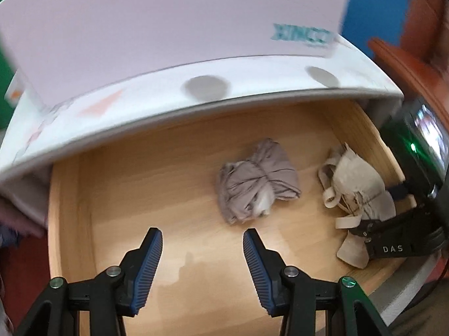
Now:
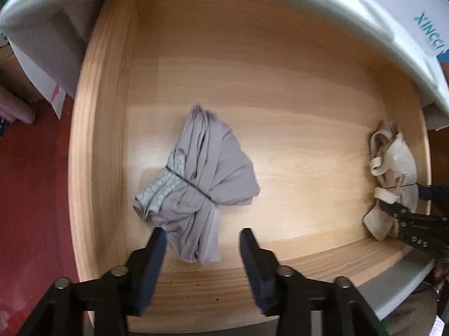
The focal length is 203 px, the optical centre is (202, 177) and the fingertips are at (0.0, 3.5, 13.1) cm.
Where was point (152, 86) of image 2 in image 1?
[110, 205]
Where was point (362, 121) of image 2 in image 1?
[309, 162]
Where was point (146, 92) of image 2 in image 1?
[104, 211]
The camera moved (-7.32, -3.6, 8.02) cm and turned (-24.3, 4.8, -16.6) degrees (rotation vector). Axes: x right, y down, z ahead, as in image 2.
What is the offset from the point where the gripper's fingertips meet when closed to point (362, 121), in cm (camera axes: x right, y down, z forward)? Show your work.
Match in image 1: (309, 162)
Lens distortion: too large to triangulate
Depth by eye ≈ 18.3 cm
Right of the camera ≈ 19.7 cm
Down from the camera ≈ -6.9 cm
Offset = (right, down, depth) - fingertips = (19.7, -6.9, 18.3) - (0.0, 3.5, 13.1) = (19.7, -10.4, 5.2) cm
Would closing now pinch that exact spot? no
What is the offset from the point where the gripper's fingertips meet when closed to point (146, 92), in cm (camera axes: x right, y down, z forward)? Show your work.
Match in image 1: (104, 211)
Lens distortion: too large to triangulate
Depth by eye ≈ 15.7 cm
Right of the camera ≈ -4.7 cm
Down from the camera ≈ -7.3 cm
Offset = (right, down, depth) - fingertips = (-4.7, -7.3, 15.7) - (0.0, 3.5, 13.1) = (-4.7, -10.8, 2.6) cm
Would closing now pinch that exact spot? no
